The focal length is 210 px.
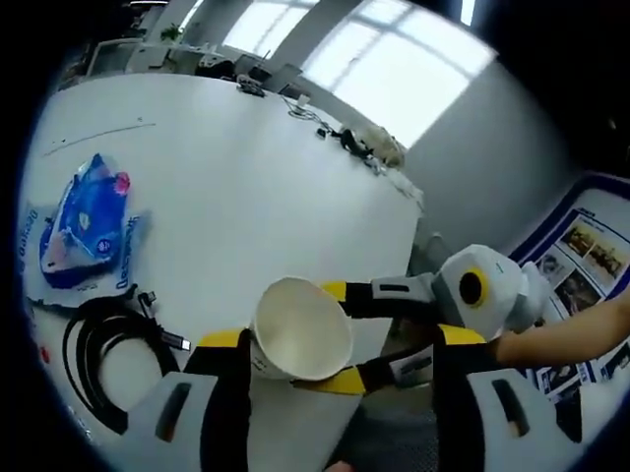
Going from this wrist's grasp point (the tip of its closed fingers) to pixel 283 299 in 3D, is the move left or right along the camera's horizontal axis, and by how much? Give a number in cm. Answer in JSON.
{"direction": "left", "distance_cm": 3.3}

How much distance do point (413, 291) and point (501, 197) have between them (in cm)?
243.3

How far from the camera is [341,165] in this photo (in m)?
0.681

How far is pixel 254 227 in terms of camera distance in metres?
0.264

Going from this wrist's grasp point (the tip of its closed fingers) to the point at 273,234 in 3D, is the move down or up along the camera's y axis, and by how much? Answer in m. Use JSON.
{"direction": "up", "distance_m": 0.061}

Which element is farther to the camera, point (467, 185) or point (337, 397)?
point (467, 185)

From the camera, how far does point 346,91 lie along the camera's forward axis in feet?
6.350

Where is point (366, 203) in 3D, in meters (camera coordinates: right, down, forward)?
(0.090, -0.111, 0.581)

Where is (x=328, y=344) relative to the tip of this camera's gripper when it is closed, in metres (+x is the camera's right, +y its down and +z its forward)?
(-0.002, 0.020, 0.007)

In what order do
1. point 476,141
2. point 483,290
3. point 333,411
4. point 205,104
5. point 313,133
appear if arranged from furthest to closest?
1. point 476,141
2. point 313,133
3. point 205,104
4. point 333,411
5. point 483,290

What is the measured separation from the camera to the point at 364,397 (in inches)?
7.34

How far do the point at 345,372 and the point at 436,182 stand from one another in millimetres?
2263

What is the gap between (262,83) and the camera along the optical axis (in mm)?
1599

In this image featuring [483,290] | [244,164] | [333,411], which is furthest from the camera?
[244,164]

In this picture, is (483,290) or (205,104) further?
(205,104)

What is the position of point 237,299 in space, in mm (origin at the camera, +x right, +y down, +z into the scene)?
(-97, 57, 186)

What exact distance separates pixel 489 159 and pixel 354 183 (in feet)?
6.591

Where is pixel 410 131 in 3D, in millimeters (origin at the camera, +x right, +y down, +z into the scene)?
(806, -1181, 1887)

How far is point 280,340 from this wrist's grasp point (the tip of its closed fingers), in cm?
3.7

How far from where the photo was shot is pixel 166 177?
210 millimetres

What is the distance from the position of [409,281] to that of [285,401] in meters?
0.158

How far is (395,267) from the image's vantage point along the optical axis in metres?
0.427

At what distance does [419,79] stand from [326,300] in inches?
97.61

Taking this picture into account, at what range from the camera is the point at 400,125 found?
1905 millimetres

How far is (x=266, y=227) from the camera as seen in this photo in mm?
278

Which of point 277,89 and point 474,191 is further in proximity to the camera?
point 474,191

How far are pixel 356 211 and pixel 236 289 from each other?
0.358 m
